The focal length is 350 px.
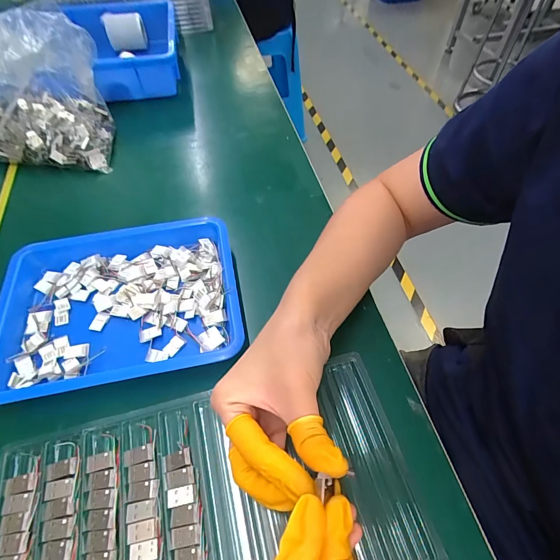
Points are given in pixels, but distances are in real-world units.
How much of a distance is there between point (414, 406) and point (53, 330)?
33.2 centimetres

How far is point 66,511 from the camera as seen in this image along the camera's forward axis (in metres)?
0.236

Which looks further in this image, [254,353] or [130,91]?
[130,91]

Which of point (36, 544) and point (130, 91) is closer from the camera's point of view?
point (36, 544)

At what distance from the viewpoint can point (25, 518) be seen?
0.234 meters

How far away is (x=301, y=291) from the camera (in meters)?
0.248

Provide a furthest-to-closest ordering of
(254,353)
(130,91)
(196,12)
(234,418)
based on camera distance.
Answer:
(196,12), (130,91), (254,353), (234,418)

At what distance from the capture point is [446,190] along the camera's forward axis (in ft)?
0.983

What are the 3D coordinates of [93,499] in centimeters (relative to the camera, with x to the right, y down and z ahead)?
(-13.3, 15.7, 24.1)

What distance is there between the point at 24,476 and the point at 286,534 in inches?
8.54

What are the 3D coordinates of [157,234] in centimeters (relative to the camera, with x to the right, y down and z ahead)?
(-13.1, -4.8, 38.5)

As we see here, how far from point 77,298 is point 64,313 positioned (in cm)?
1.9

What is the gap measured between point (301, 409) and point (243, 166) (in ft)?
1.225

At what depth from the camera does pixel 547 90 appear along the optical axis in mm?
212

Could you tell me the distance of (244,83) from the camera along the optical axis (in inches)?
26.31

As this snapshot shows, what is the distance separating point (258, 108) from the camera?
1.891 ft

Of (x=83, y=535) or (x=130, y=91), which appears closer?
(x=83, y=535)

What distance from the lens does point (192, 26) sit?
773 mm

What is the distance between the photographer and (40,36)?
42.3cm

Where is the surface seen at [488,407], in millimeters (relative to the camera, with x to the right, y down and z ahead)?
(224, 137, 357)

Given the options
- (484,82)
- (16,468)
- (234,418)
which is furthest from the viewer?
(484,82)

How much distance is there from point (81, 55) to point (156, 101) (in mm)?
119
